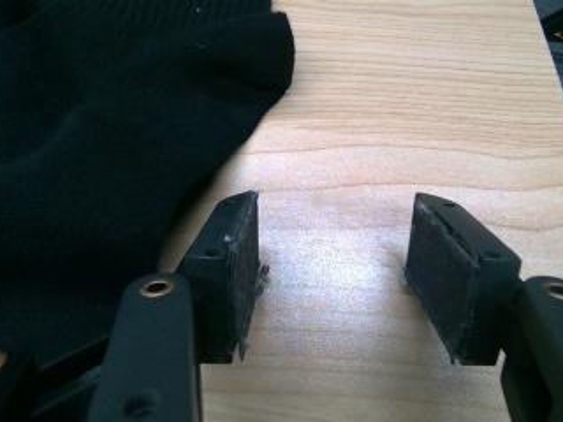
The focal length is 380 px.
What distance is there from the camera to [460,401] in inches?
3.50

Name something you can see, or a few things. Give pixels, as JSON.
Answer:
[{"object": "black socks", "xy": [64, 132]}]

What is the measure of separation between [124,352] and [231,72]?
0.352 feet

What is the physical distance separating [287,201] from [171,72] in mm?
62

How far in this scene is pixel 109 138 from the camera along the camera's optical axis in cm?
11.4

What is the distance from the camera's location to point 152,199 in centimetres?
11.0

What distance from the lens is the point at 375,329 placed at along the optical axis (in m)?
0.098

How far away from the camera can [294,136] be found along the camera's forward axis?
0.133m

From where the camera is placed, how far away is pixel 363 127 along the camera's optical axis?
134 millimetres

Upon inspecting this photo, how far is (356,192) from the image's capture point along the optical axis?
120 millimetres

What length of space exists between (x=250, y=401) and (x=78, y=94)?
103 millimetres

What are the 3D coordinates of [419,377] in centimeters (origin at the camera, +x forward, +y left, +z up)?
(9.2, -3.4, -4.1)

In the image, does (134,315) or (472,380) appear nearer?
(134,315)

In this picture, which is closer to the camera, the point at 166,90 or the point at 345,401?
the point at 345,401

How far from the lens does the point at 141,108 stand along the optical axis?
128 mm

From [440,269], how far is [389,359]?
32 millimetres

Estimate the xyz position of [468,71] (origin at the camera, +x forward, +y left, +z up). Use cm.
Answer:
(14.6, -7.4, 5.5)

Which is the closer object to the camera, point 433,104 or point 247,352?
point 247,352
